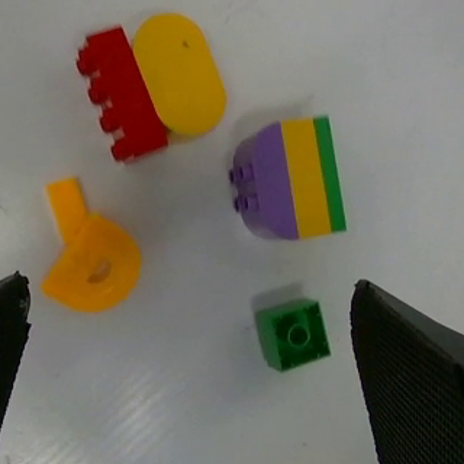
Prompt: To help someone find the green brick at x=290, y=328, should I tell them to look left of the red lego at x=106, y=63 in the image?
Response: no

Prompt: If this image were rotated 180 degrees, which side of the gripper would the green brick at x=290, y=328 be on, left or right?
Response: left

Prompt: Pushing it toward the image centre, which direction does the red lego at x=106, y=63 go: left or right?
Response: right

